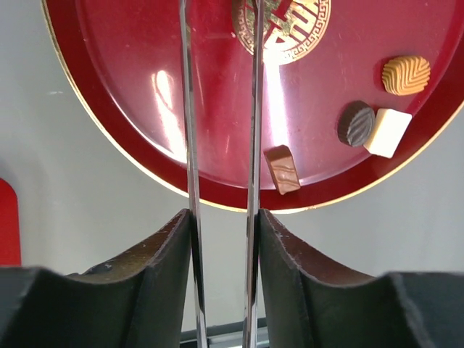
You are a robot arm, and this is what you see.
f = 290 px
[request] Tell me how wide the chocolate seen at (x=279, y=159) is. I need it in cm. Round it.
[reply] 2
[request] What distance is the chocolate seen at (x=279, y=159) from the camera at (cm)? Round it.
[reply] 23
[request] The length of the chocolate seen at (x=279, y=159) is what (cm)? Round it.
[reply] 4
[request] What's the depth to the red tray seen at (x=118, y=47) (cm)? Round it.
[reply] 20
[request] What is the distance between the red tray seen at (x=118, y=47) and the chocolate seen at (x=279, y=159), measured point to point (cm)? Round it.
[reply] 14
